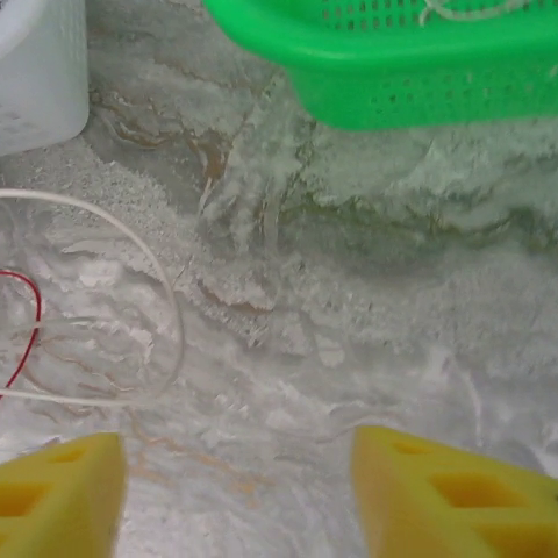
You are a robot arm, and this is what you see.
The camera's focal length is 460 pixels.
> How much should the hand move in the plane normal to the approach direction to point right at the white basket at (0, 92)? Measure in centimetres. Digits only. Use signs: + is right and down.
-9.9, -6.2
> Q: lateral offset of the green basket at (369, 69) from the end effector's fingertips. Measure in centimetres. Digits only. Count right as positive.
4.0
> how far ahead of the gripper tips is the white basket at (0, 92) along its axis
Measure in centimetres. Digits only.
13.8
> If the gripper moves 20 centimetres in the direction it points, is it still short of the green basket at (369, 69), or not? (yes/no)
No.
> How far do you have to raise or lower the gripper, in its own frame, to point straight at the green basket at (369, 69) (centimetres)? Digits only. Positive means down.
-7.1
